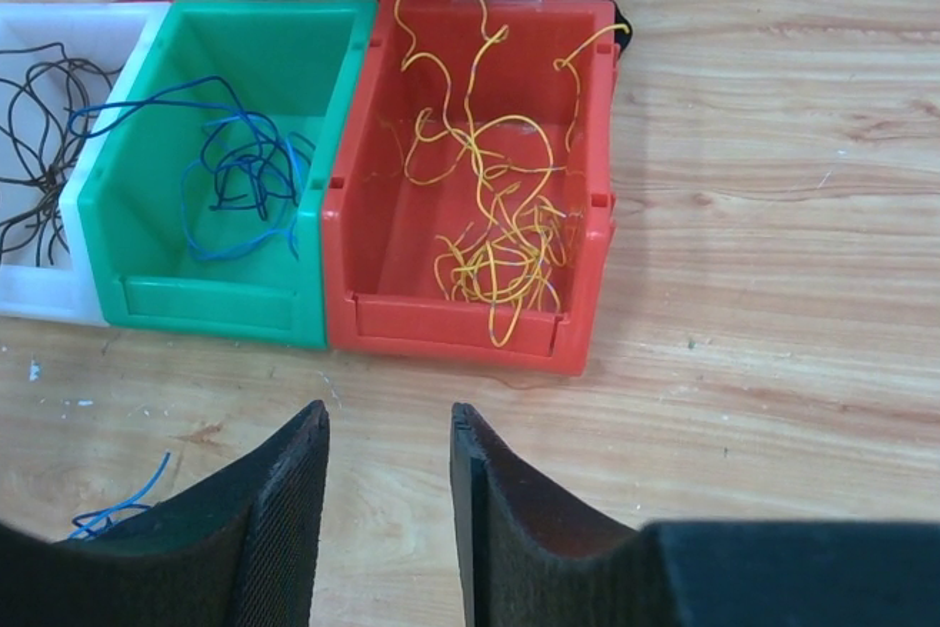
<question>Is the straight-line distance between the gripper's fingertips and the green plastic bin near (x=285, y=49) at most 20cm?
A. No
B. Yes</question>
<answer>A</answer>
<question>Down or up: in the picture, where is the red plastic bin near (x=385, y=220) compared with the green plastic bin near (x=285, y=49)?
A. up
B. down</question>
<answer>B</answer>
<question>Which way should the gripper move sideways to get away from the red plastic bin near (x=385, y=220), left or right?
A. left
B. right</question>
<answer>B</answer>
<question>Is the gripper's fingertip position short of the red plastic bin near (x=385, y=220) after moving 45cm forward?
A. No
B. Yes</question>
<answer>A</answer>
